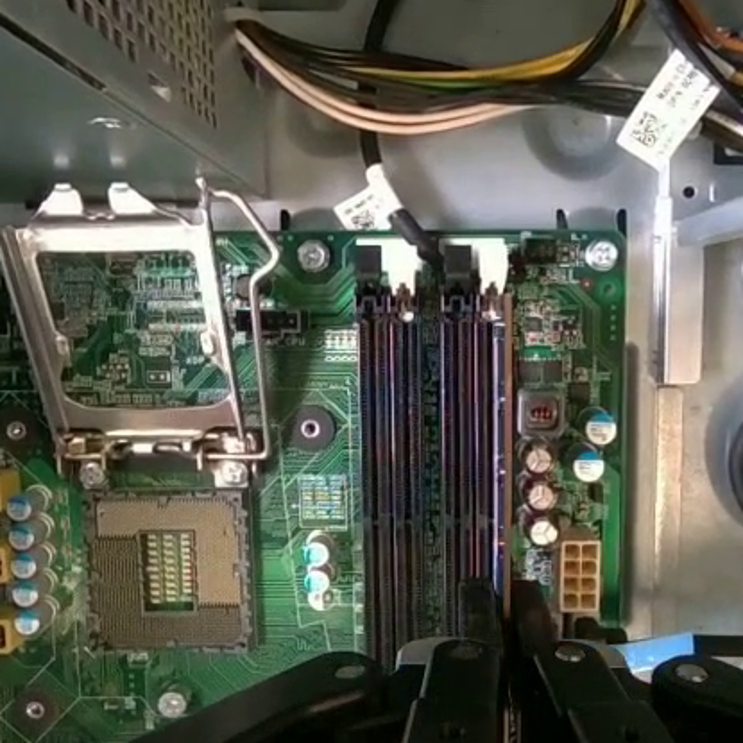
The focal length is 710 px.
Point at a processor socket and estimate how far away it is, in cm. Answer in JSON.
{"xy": [169, 564], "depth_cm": 18.2}
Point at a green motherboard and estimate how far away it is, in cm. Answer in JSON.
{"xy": [579, 330], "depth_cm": 18.0}
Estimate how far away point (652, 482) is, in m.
0.196
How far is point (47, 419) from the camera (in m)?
0.178
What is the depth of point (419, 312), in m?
0.172
